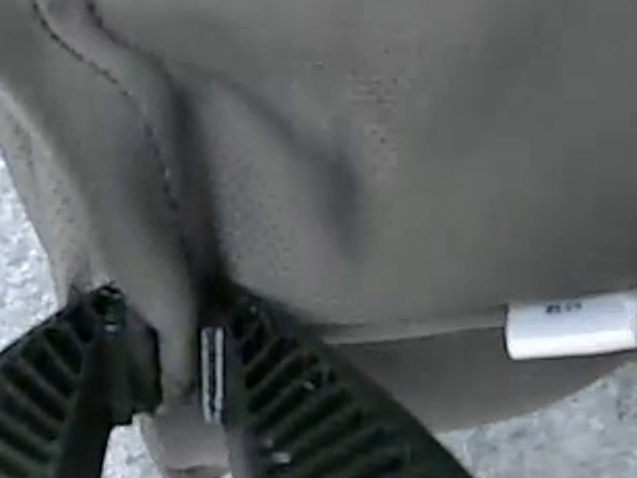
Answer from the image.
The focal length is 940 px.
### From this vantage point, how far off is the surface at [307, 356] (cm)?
About 11.0 cm

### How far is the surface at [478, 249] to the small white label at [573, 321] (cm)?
About 1.6 cm

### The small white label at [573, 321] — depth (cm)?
About 13.4 cm

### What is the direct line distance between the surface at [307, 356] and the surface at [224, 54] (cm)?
About 4.1 cm

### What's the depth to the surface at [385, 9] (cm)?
About 12.1 cm

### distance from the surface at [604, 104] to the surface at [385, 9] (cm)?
About 3.2 cm

